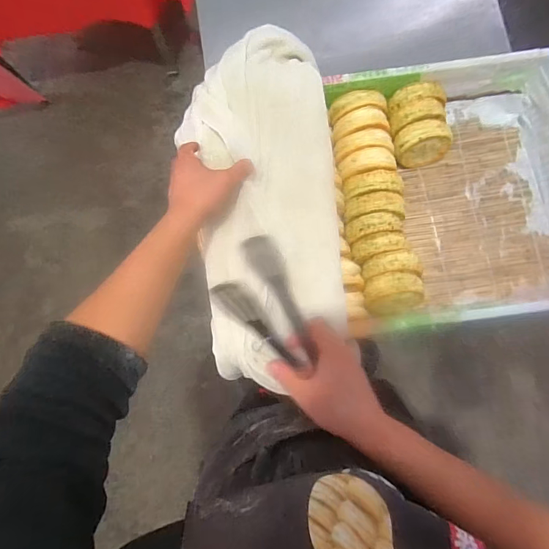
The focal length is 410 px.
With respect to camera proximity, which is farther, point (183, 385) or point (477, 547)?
point (183, 385)

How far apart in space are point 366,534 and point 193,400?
1251 mm

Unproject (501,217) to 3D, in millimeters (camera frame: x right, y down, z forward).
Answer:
(408, -106, 738)

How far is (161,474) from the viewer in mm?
1429

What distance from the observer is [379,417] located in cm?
44.9

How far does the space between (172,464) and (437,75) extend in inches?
55.36

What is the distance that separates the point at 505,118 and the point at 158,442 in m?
1.390

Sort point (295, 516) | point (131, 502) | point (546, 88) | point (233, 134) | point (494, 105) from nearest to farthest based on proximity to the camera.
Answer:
point (295, 516) → point (233, 134) → point (546, 88) → point (494, 105) → point (131, 502)

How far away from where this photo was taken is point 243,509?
29.8 cm

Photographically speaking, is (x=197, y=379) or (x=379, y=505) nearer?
(x=379, y=505)

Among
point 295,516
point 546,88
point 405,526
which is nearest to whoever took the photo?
point 295,516

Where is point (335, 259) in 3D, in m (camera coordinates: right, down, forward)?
(0.089, -0.024, 0.601)

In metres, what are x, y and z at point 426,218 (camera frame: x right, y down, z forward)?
(0.273, -0.103, 0.732)

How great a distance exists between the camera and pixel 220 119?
61.7 cm

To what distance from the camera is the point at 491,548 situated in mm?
393

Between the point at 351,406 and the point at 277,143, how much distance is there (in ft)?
1.241

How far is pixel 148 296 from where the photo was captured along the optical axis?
16.66 inches

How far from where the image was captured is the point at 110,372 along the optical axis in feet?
1.178

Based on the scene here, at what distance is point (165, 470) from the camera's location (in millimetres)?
1437

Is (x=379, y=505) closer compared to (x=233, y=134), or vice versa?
(x=379, y=505)

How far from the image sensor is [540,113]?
0.699 meters

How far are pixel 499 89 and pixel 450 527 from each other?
0.694 meters

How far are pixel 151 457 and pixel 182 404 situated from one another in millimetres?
190
